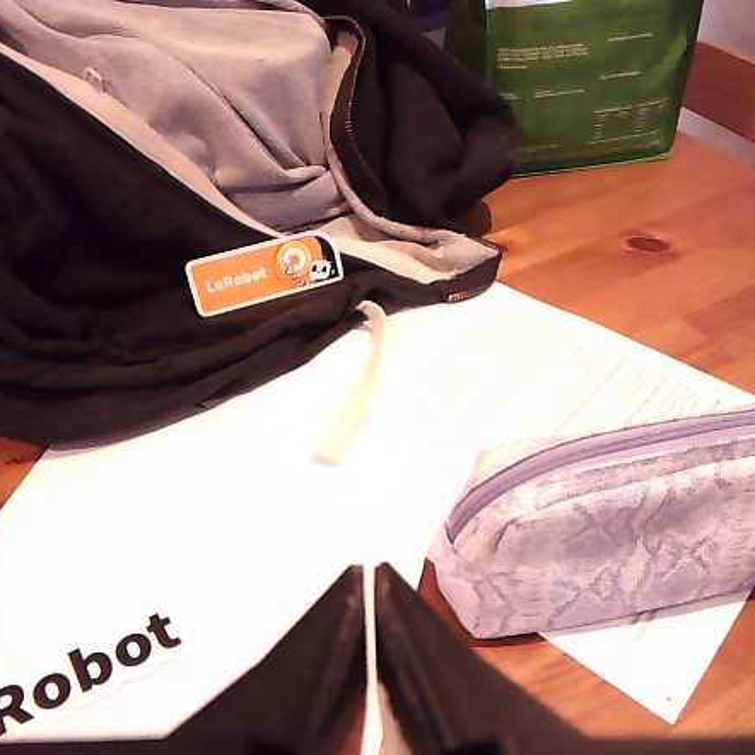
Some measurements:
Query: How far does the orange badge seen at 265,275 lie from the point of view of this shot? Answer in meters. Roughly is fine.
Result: 0.50 m.
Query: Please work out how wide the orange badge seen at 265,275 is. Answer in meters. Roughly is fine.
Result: 0.04 m.
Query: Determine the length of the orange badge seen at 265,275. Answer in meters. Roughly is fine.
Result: 0.10 m.
